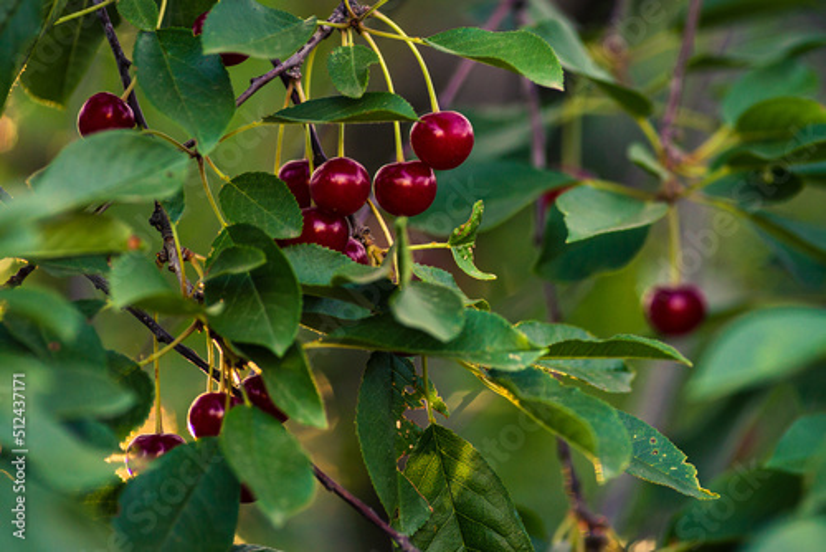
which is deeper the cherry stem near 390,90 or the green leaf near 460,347 the cherry stem
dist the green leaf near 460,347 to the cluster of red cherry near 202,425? approx. 7.9 centimeters
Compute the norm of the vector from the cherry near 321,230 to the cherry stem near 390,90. approx. 4.6 centimeters
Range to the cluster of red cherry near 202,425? approx. 35.3 centimeters
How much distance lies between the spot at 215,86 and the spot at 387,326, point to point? approx. 8.2 centimeters
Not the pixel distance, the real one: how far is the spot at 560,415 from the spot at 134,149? approx. 12.4 centimeters
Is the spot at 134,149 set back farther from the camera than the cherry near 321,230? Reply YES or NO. NO
